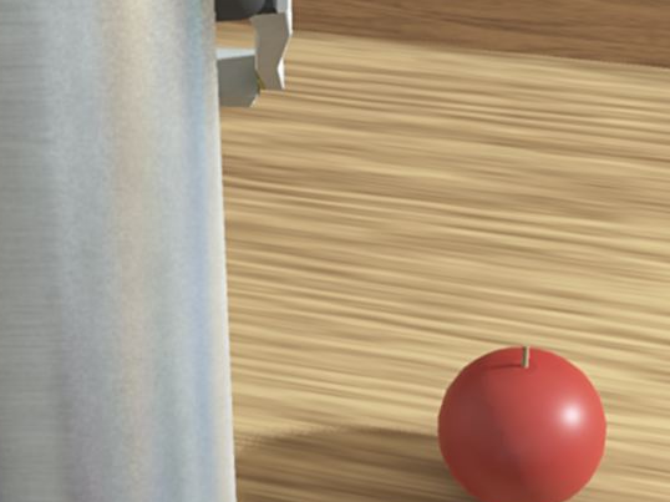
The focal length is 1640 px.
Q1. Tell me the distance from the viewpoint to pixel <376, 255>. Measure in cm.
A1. Approx. 85.2 centimetres

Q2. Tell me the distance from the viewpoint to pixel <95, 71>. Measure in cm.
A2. Approx. 28.7 centimetres

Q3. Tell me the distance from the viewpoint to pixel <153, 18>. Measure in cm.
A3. Approx. 29.1 centimetres

